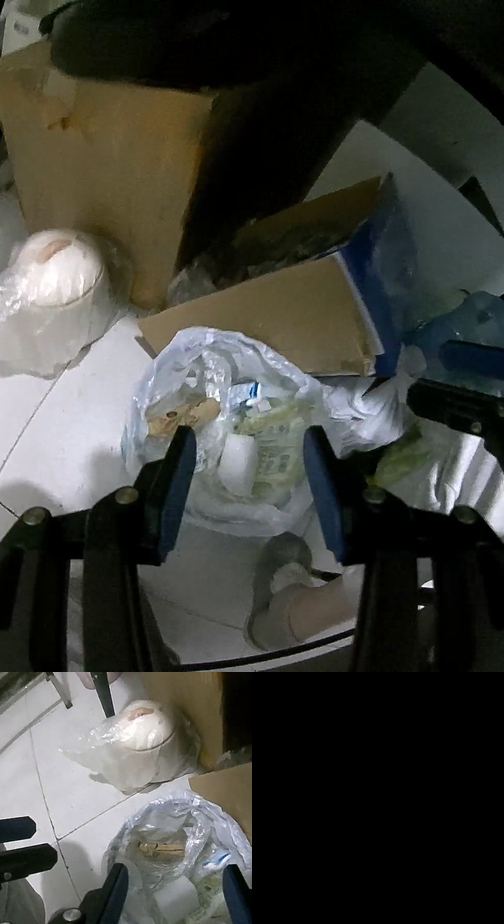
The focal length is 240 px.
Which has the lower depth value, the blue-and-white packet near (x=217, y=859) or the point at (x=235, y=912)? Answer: the point at (x=235, y=912)
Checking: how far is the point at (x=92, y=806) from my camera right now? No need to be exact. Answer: around 29 inches
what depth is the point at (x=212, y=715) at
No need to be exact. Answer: around 17 inches
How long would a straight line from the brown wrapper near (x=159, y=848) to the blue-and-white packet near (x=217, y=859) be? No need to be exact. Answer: around 4 inches
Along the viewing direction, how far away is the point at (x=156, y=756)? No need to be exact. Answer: around 22 inches
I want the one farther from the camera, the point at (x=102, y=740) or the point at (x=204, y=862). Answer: the point at (x=102, y=740)
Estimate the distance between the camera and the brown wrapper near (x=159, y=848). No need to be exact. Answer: around 16 inches
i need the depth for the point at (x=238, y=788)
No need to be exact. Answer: around 11 inches
